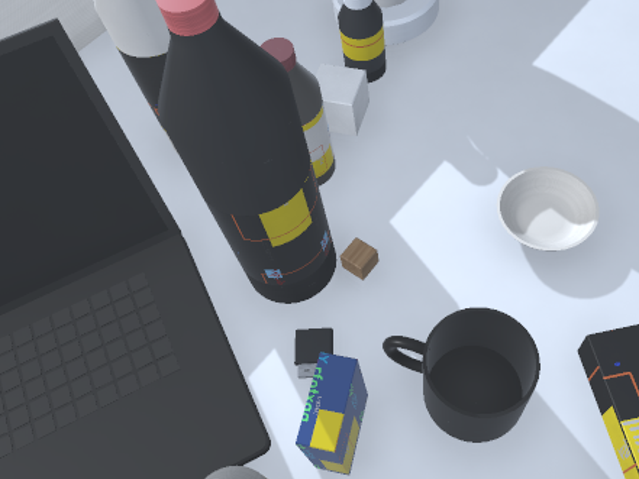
Prompt: Which is the more faraway one, the point at column 0, row 335 or the point at column 136, row 87? Use a full sentence.
Response: Looking at the point at column 0, row 335 and the point at column 136, row 87, the one further back is the point at column 136, row 87.

Prompt: what's the real distance the point at column 0, row 335 to the point at column 13, row 293
Use a full sentence.
Response: The direct distance between the point at column 0, row 335 and the point at column 13, row 293 works out to 4.1 cm.

Prompt: distance from camera to the bottle located at column 362, row 29? Use a full sentence.
Response: Seen from the camera, the bottle located at column 362, row 29 lies at a depth of 65.5 cm.

Prompt: Is it the point at column 506, row 39 or the point at column 139, row 207 that's closer to the camera? Use a full sentence.
Response: In the comparison between the point at column 506, row 39 and the point at column 139, row 207, the closer to the camera is the point at column 139, row 207.

Prompt: So how far is the point at column 168, row 159 from the bottle located at column 362, row 29? Use a full sentence.
Response: Measured in 3D, the distance from the point at column 168, row 159 to the bottle located at column 362, row 29 is 25.2 cm.

Prompt: Say which is nearer to the lens: the point at column 32, row 193 or the point at column 168, row 159. Use a full sentence.
Response: In this photo, of the point at column 32, row 193 and the point at column 168, row 159, the one closer to the camera is the point at column 32, row 193.

